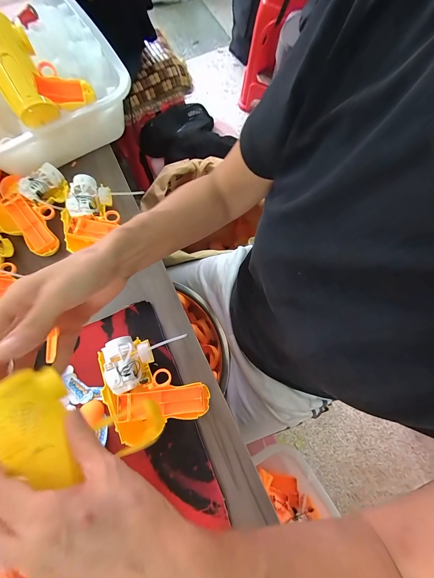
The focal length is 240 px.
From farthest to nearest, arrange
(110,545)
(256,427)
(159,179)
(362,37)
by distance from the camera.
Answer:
(159,179) > (256,427) > (362,37) > (110,545)

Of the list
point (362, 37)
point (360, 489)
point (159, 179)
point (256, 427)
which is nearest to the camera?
point (362, 37)

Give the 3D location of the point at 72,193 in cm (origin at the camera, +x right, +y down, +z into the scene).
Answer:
(-24.0, -15.3, 39.0)

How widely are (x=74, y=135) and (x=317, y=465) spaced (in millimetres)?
1220

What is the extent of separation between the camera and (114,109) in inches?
16.06

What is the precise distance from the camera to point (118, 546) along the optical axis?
0.423 ft

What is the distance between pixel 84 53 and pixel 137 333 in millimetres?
492

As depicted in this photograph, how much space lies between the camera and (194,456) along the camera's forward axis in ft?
0.986

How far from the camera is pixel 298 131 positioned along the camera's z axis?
0.212m

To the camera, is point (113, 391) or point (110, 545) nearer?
point (110, 545)

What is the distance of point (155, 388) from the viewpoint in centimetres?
30.4

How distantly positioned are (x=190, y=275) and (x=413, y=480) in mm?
1119

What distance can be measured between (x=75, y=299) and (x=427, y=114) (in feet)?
0.859

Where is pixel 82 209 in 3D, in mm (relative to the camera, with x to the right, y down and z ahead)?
(-221, -124, 384)

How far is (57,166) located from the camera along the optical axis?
1.475 ft

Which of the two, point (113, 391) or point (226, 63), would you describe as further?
point (226, 63)

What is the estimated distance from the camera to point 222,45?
1.566 meters

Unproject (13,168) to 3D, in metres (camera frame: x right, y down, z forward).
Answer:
(-0.353, -0.203, 0.408)

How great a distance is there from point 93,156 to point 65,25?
0.206 meters

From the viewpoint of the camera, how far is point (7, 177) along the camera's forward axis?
410 mm

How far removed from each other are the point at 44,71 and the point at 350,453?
134.2 centimetres

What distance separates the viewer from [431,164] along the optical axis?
13.7 centimetres

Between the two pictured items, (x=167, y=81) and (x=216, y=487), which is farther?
(x=167, y=81)
